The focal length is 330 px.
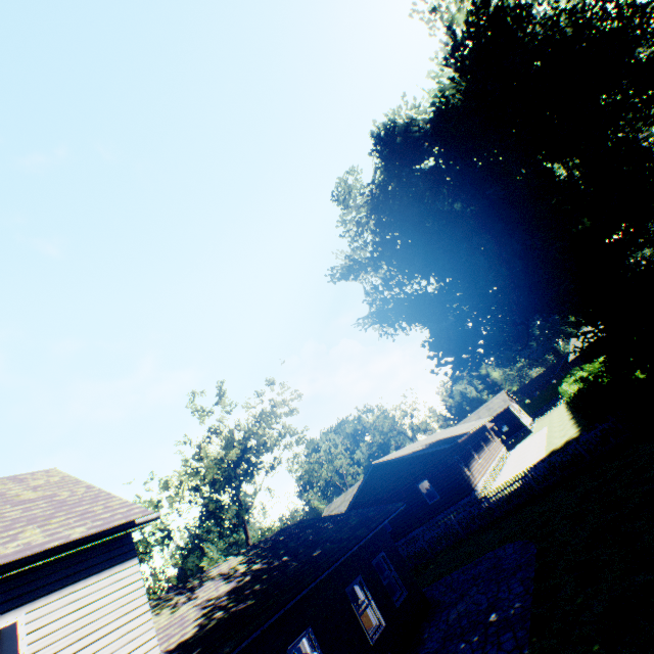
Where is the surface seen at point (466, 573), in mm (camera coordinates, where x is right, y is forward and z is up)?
(5909, 13852, -10454)

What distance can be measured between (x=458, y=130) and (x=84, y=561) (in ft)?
86.5

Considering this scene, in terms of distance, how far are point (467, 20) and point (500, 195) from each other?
12834 mm

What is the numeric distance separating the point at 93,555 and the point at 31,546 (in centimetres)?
121

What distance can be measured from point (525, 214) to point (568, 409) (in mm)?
32479

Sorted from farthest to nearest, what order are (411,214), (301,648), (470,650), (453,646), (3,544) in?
(411,214), (301,648), (453,646), (470,650), (3,544)

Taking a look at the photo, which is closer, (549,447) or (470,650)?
(470,650)

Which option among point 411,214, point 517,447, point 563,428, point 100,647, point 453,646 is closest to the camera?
point 100,647

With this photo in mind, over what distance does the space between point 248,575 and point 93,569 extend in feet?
18.1

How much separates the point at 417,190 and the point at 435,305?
30.5ft

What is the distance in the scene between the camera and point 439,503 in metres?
24.4

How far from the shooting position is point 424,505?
25.0 metres

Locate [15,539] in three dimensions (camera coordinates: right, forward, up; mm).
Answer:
(-6758, 7102, -4605)

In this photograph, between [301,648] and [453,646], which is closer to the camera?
[453,646]

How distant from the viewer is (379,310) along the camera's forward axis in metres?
32.9

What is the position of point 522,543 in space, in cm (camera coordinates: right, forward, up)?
(772, 1290, -853)

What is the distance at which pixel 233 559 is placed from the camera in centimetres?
1377

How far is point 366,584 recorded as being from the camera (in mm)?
11812

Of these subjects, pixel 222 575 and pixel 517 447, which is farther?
pixel 517 447

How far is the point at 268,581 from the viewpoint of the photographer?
994 centimetres

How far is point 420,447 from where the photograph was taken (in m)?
28.4

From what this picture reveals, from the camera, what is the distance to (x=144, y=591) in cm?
752

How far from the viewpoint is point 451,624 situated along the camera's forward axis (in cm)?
1067
